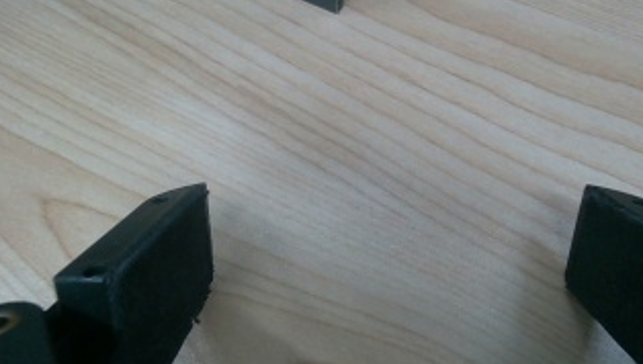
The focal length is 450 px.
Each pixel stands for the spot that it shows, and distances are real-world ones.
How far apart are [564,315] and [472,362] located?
0.023 metres

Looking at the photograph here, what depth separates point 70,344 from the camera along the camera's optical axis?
6.1 cm

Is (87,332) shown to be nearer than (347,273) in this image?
Yes

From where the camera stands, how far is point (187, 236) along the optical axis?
0.268ft

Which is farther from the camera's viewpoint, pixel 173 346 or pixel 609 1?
pixel 609 1

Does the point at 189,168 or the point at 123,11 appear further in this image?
the point at 123,11

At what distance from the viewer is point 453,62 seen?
0.130 metres

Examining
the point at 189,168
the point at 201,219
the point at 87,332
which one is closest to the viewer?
the point at 87,332

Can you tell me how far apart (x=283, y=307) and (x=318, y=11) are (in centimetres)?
9.5

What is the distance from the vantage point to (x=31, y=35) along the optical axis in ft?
0.485

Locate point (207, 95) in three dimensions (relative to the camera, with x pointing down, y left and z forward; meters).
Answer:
(-0.025, 0.032, 0.130)

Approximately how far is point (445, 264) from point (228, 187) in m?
0.057

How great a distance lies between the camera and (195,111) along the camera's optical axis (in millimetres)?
128

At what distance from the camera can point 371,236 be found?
10.6cm

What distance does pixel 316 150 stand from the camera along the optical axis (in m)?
0.119

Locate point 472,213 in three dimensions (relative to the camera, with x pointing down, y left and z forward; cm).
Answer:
(0.8, -3.7, 10.7)

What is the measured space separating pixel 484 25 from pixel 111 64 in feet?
0.378

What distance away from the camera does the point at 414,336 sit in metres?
0.094

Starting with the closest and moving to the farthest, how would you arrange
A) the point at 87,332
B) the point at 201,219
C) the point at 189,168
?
the point at 87,332 → the point at 201,219 → the point at 189,168

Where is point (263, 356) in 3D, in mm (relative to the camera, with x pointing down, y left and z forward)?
(37, 12, 95)

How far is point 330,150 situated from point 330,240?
25 millimetres

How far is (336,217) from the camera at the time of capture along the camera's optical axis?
0.109 m

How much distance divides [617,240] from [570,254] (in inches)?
0.95
